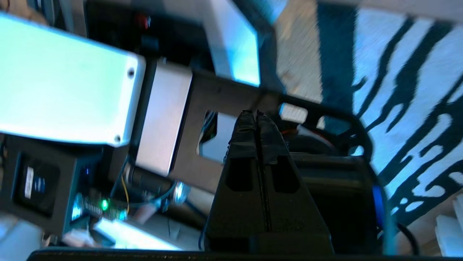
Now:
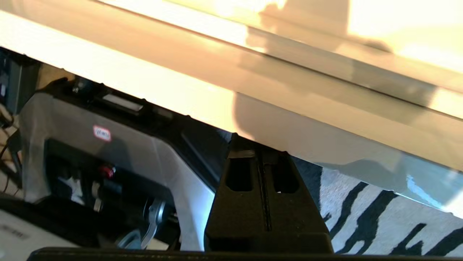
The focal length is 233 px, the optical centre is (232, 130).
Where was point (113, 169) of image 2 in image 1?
[148, 18]
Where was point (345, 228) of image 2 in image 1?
[382, 92]
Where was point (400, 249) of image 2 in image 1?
[442, 105]
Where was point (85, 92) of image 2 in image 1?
out of view
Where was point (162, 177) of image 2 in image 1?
[193, 10]
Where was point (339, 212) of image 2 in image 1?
[376, 73]
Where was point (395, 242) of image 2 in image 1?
[436, 98]
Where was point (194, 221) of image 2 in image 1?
[228, 57]
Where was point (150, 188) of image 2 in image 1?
[183, 30]
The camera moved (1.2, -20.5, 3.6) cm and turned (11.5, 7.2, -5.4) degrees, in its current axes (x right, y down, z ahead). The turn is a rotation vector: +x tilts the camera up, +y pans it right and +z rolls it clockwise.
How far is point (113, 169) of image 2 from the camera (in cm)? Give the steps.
In image 1: (148, 18)
Lens distortion: small
Corrected for the turn = (148, 18) rotated by (-11.5, -7.2, 5.4) degrees = (130, 59)
Disparity in y = 59 − 169 = -110 px
Pixels from centre = 59 − 130 = -71 px
Depth = (focal length × move down − pixels from centre × move ahead) / disparity = (233 × (-20.5) − (-71) × 3.6) / (-110) = (-4776.5 − (-255.6)) / (-110) = -4520.9 / (-110) = 41.1 cm
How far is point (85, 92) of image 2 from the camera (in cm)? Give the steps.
In image 1: out of view, so can't triangulate
Estimated depth ≈ 38.0 cm
